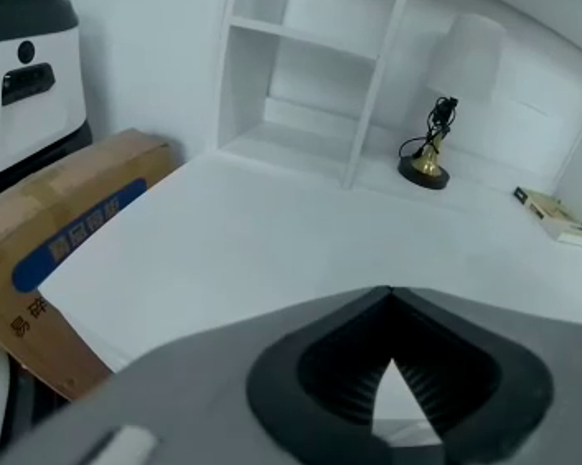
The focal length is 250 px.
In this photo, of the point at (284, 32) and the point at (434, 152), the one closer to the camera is the point at (284, 32).
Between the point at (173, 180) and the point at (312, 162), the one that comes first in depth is the point at (173, 180).
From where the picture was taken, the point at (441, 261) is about 0.335 metres away.
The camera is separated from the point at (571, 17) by 0.157 metres.
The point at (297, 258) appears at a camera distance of 0.328 metres.
